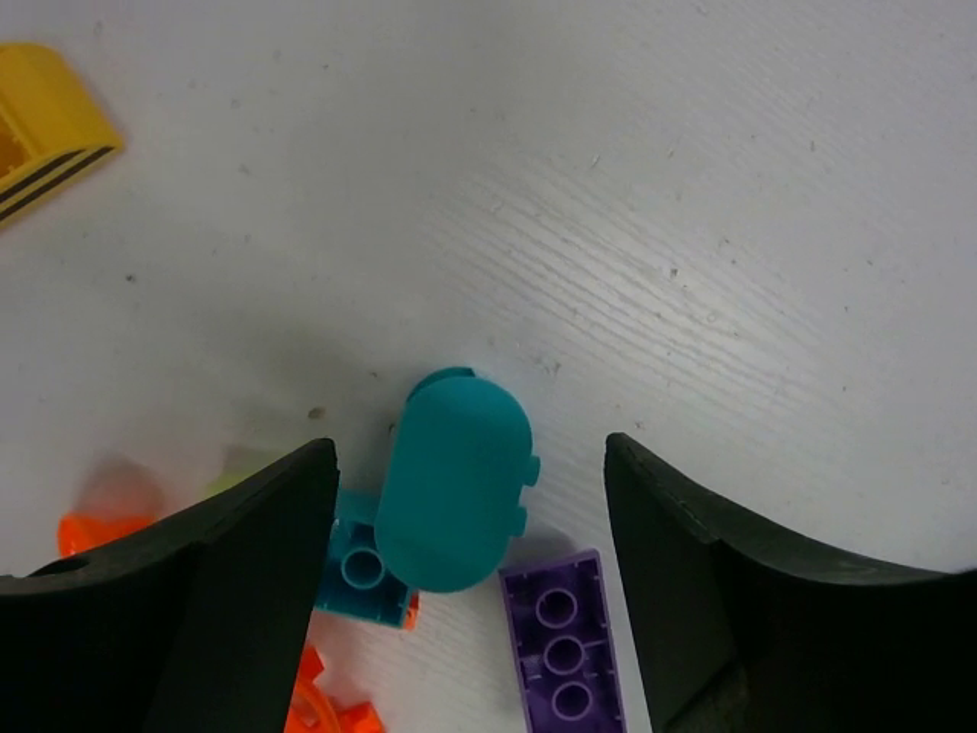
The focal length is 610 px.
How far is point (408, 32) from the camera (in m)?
0.19
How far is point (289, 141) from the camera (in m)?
0.19
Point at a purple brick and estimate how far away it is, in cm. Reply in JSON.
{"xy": [554, 599], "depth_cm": 19.3}
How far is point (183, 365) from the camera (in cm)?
19.1
